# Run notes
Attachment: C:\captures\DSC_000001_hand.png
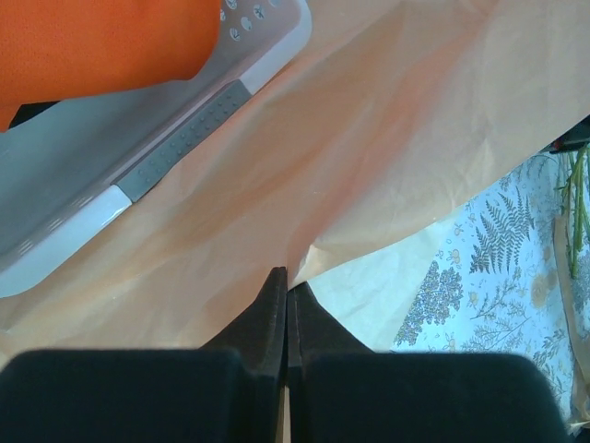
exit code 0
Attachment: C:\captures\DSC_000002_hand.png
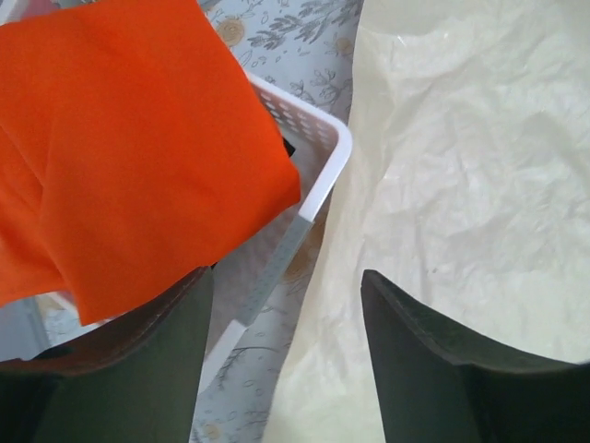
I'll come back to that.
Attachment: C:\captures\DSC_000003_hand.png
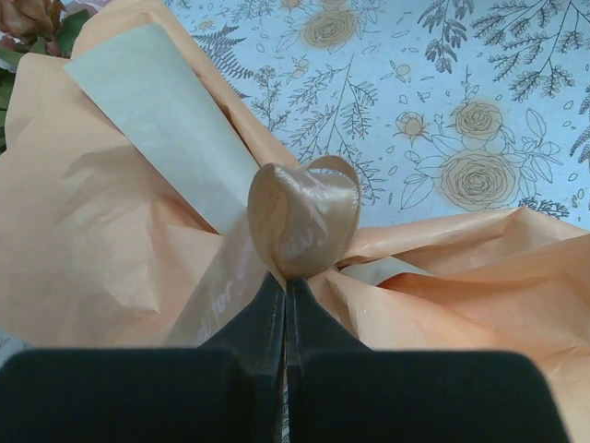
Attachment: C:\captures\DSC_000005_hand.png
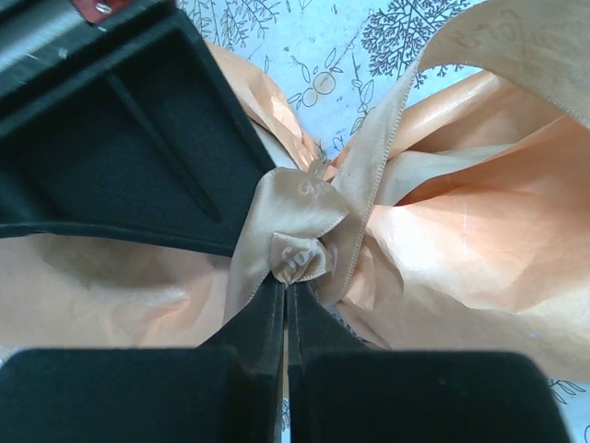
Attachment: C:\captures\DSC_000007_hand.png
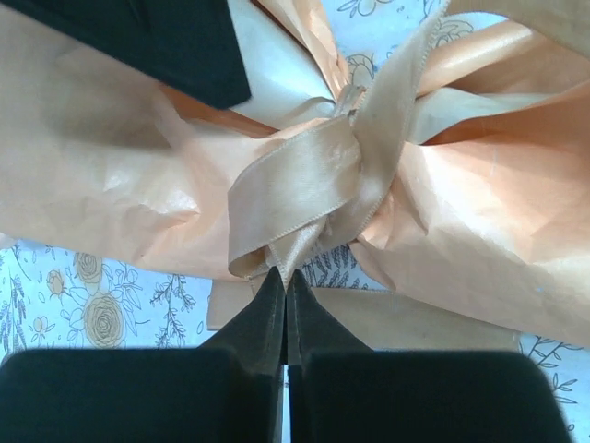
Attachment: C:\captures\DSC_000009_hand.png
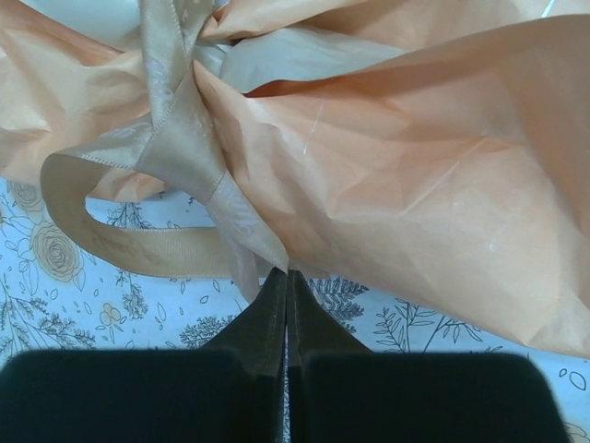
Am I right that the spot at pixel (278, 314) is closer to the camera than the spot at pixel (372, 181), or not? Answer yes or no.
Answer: Yes.
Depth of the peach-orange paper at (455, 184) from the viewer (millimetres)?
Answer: 123 mm.
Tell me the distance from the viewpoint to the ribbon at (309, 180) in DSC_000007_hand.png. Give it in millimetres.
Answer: 122 mm.
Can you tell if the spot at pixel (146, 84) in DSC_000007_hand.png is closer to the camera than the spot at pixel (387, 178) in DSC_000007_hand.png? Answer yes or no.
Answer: No.
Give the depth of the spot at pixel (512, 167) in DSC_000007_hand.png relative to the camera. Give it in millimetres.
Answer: 119 mm.
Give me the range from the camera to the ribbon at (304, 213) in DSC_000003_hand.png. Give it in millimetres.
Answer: 118 mm.
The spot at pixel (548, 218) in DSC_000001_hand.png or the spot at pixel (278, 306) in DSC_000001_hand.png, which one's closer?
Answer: The spot at pixel (278, 306) in DSC_000001_hand.png.
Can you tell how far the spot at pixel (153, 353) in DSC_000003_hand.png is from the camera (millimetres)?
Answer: 34 mm.
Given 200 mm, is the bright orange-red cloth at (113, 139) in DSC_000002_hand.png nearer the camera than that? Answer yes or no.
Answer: No.
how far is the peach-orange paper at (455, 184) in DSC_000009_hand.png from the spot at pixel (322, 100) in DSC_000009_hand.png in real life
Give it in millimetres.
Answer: 50 mm.
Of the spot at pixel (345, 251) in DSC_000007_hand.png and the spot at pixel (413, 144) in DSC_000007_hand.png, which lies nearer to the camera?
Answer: The spot at pixel (413, 144) in DSC_000007_hand.png.
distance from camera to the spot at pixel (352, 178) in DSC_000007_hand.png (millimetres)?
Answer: 125 mm.
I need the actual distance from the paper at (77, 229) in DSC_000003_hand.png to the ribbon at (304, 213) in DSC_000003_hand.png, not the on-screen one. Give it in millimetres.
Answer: 128 mm.
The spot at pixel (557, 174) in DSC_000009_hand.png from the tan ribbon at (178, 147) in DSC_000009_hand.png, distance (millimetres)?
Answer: 116 mm.
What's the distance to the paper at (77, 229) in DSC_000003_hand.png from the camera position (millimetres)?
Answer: 188 mm.
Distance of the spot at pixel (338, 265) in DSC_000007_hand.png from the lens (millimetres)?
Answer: 189 mm.
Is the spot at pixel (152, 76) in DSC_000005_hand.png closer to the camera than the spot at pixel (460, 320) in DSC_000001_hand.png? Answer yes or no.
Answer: Yes.
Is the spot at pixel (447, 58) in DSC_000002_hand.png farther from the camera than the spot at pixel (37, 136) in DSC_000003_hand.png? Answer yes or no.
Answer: Yes.
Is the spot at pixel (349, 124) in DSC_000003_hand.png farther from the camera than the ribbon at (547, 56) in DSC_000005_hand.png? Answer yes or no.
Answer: Yes.
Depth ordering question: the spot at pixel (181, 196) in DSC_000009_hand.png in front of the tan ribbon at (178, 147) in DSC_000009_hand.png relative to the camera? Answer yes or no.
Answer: No.
